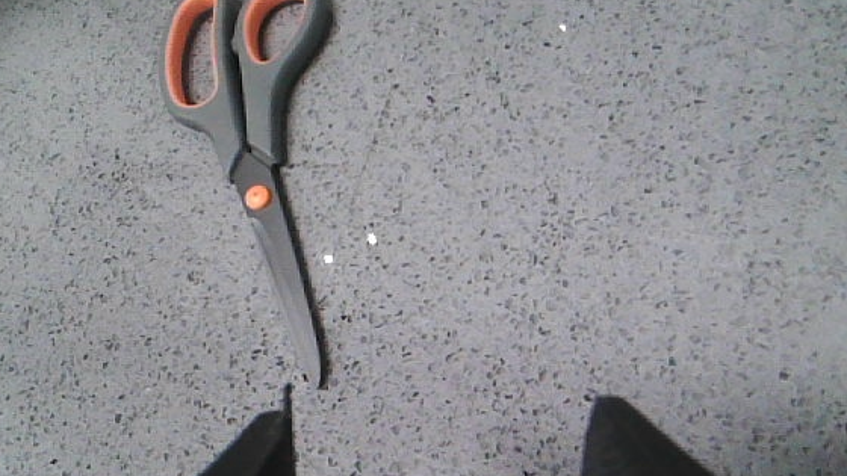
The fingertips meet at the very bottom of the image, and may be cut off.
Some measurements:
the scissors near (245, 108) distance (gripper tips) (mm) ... 225
